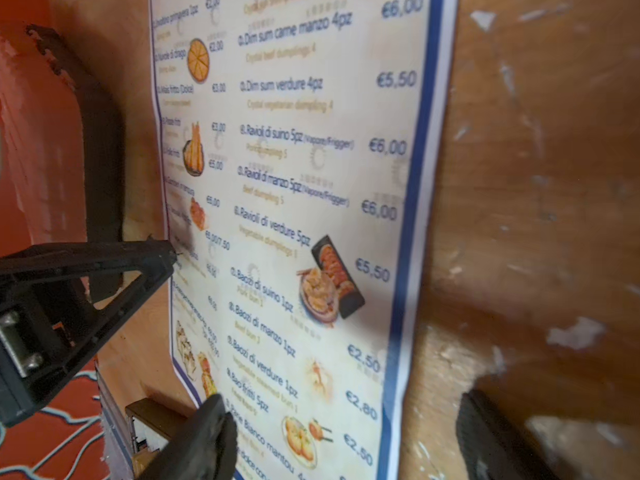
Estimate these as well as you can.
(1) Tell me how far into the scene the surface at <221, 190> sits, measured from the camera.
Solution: 0.183 m
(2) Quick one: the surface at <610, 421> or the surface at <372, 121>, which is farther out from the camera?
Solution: the surface at <372, 121>
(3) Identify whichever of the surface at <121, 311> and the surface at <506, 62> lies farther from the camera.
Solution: the surface at <121, 311>
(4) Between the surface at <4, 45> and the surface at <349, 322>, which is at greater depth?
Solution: the surface at <4, 45>
